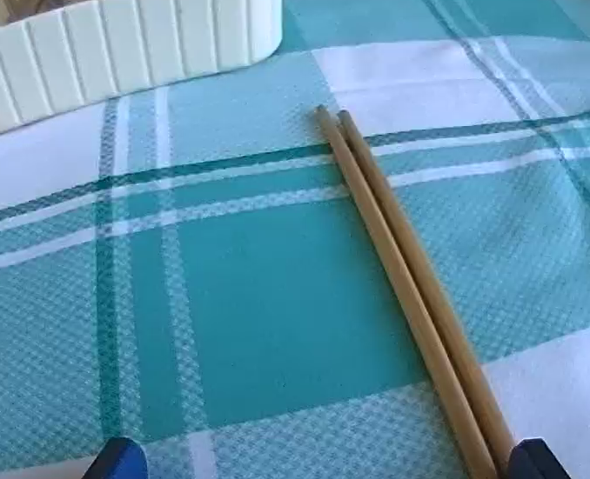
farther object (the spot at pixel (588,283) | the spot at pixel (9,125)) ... the spot at pixel (9,125)
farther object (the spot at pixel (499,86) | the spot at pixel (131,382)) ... the spot at pixel (499,86)
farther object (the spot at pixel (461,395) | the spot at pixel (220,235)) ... the spot at pixel (220,235)
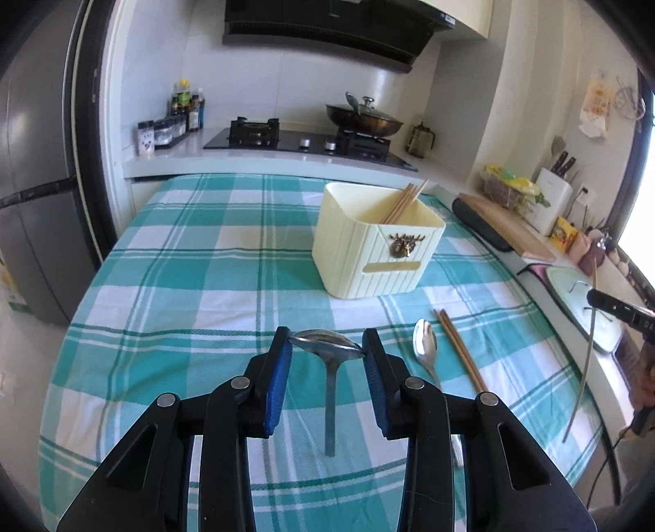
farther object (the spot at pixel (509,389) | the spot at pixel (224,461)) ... the spot at pixel (509,389)
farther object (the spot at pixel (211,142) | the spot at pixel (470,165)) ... the spot at pixel (470,165)
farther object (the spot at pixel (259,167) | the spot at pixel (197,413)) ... the spot at pixel (259,167)
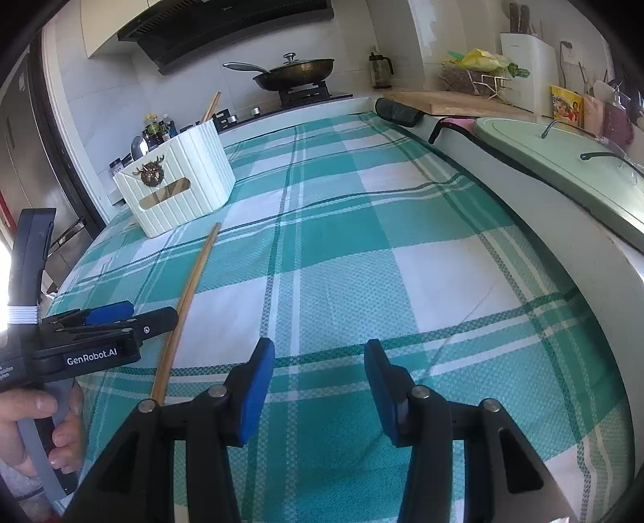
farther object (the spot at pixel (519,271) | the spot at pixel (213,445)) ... the spot at pixel (519,271)
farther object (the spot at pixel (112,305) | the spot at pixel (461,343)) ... the spot at pixel (112,305)
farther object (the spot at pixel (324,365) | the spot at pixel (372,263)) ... the spot at pixel (372,263)
